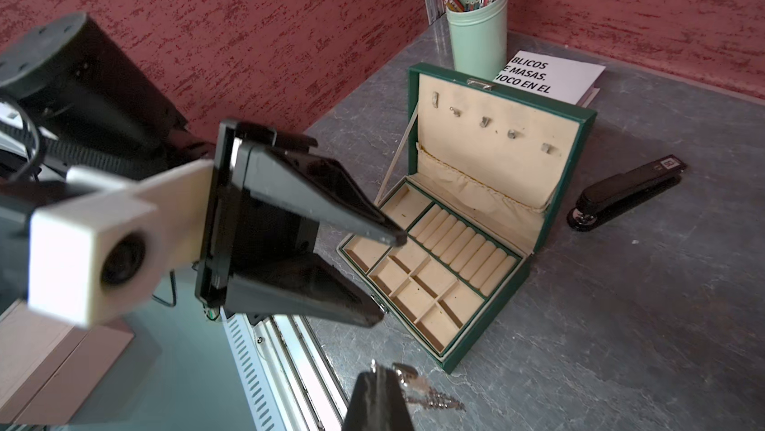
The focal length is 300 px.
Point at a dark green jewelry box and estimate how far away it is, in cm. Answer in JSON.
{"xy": [494, 138], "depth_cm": 37.9}
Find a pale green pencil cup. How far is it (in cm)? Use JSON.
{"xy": [479, 27], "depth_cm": 54.1}
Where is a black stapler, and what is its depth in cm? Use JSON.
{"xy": [618, 193], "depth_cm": 39.3}
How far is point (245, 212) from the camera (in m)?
0.16
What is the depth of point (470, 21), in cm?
53.4
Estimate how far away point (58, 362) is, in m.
0.53
